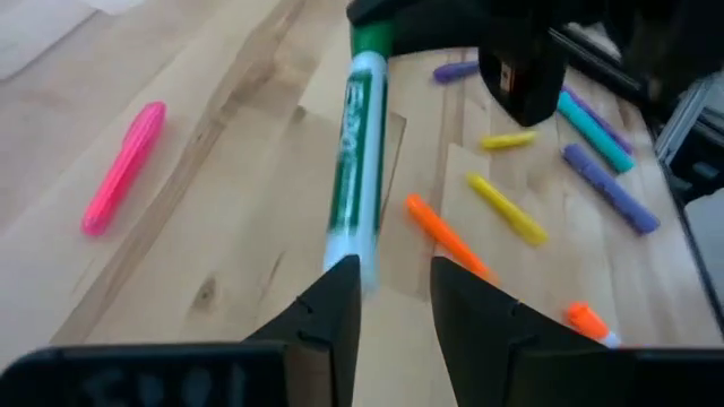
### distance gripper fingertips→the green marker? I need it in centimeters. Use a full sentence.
Measured from the fingertips, the green marker is 4.4 cm away.

